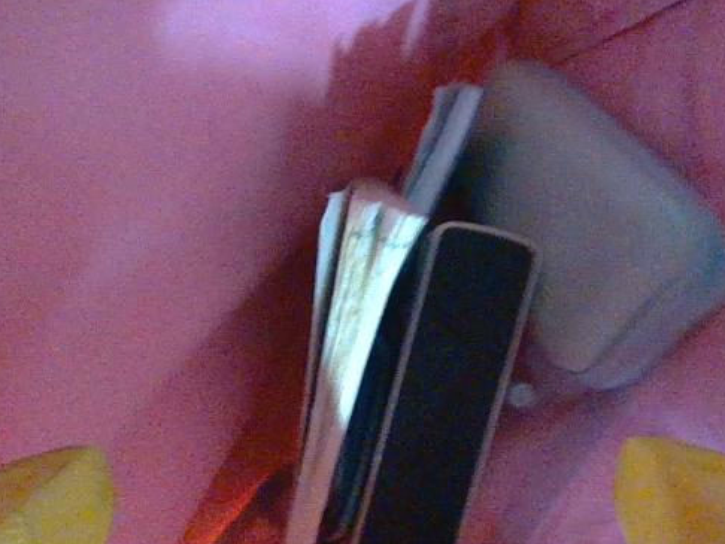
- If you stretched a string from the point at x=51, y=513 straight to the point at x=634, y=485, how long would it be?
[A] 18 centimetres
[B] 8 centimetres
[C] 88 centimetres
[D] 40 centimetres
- B
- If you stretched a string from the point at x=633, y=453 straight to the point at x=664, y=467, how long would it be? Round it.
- 1 centimetre
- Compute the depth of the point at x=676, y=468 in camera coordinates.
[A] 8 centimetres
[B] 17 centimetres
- A
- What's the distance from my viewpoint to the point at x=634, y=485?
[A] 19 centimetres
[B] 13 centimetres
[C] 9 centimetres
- C
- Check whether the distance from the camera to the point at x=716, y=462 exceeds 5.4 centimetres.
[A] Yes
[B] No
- A
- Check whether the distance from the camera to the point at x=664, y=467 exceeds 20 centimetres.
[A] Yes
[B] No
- B
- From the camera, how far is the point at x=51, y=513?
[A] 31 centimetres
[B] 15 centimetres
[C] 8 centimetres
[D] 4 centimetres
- C
